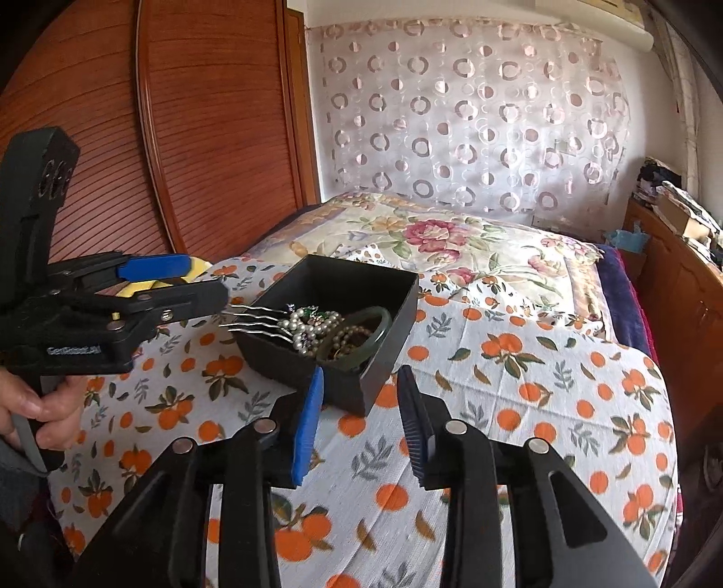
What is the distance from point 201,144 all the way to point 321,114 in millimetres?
1519

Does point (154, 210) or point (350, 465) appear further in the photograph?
point (154, 210)

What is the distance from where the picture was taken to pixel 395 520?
0.457 ft

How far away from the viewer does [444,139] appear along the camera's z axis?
163.5cm

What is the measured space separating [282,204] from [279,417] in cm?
130.7

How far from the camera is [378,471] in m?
0.170

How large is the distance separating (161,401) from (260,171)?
42.80 inches

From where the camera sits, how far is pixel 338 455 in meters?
0.182

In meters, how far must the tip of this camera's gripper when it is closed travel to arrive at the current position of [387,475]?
0.091

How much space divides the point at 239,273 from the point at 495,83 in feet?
6.385

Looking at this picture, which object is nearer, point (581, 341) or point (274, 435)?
point (274, 435)

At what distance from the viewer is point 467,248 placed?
3.182ft

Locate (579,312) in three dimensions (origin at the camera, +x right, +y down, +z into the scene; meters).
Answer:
(0.659, 0.022, 0.647)

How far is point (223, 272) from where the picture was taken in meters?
0.412

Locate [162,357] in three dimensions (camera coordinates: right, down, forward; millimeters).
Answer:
(-236, 62, 269)

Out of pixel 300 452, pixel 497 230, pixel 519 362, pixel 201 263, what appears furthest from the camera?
pixel 497 230

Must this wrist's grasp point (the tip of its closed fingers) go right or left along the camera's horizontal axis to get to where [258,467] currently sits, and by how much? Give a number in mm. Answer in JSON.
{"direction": "left", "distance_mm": 26}

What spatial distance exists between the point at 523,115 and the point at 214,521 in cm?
215.7

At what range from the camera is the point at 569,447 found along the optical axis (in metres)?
0.153

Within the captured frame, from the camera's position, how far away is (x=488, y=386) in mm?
215

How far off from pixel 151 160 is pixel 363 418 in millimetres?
922

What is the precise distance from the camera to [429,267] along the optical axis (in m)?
0.896

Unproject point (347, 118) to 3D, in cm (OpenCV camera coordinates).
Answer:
(-9.9, -146.0, 182.1)

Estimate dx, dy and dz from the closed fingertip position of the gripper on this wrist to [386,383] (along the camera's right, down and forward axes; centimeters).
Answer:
(2.2, 3.0, 10.2)

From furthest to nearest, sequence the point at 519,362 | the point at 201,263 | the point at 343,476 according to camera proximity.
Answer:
1. the point at 201,263
2. the point at 519,362
3. the point at 343,476

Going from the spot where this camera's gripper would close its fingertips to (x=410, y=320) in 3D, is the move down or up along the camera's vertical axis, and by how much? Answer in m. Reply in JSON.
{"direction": "up", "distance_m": 0.022}
